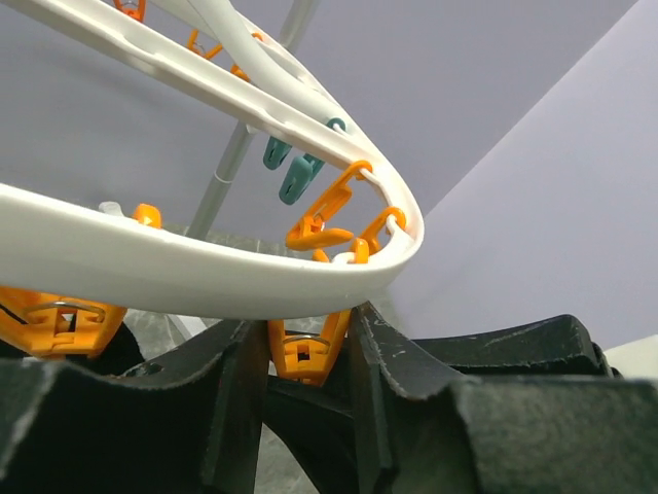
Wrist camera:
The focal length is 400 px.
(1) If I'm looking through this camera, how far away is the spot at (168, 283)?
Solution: Approximately 0.081 metres.
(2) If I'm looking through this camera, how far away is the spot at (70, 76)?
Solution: Approximately 0.504 metres.
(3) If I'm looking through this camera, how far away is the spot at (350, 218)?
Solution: Approximately 0.893 metres.
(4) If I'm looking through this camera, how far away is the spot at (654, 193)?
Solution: Approximately 0.603 metres.
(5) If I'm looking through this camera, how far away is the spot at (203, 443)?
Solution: Approximately 0.065 metres.
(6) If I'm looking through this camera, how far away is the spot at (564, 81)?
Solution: Approximately 0.741 metres.
